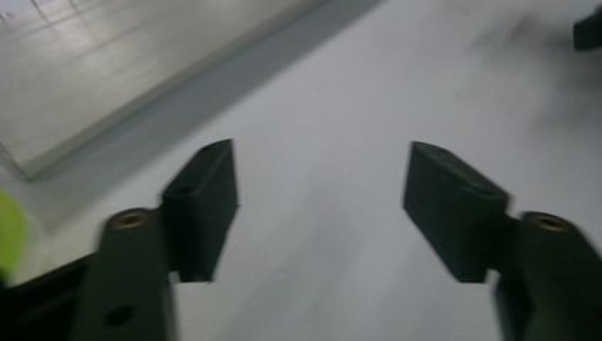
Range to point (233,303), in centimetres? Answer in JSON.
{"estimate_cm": 15}
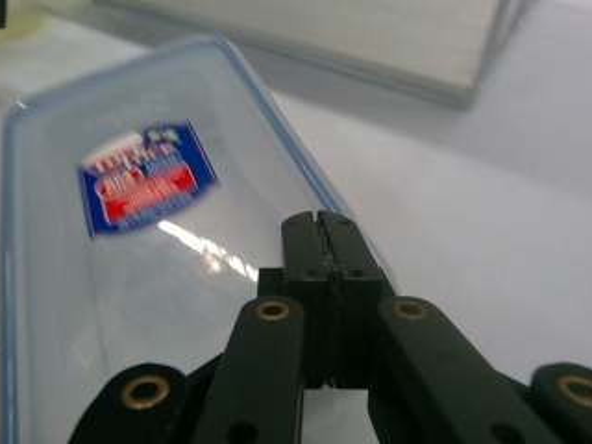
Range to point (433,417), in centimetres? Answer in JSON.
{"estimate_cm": 5}
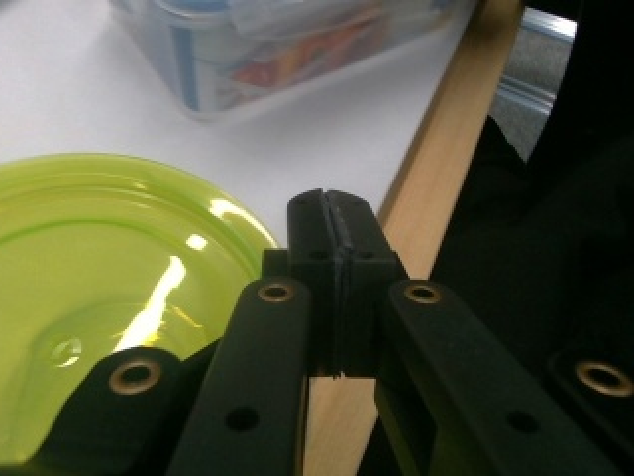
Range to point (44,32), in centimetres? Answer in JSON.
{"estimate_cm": 22}
